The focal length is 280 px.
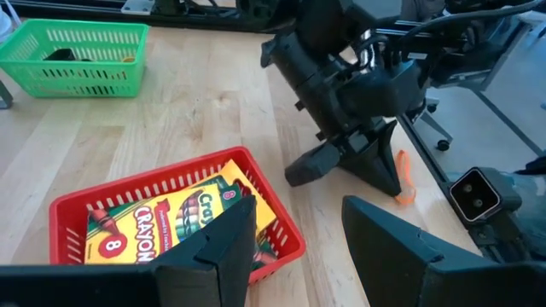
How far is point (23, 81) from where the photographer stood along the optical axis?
0.320 m

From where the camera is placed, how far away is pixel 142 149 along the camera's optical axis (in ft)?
1.018

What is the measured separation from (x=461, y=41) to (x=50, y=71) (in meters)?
0.761

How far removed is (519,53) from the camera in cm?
287.8

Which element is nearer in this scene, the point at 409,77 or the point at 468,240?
the point at 409,77

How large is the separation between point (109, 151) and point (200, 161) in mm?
135

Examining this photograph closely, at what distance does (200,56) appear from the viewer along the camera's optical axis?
1.517ft

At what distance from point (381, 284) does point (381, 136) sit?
23.6 cm

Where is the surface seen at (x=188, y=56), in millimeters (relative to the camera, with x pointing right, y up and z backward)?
(-145, 166, -457)

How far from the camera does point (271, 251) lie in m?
0.218

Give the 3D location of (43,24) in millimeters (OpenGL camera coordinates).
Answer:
(-314, 179, -372)

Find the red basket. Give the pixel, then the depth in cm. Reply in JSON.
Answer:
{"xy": [171, 223], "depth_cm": 20.2}

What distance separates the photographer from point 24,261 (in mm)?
217

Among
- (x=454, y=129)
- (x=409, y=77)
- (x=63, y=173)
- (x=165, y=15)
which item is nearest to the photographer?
(x=409, y=77)

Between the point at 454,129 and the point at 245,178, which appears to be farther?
the point at 454,129

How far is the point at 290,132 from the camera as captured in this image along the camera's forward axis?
360 millimetres

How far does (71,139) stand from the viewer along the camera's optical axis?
0.308 metres

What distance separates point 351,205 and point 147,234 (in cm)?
15.8
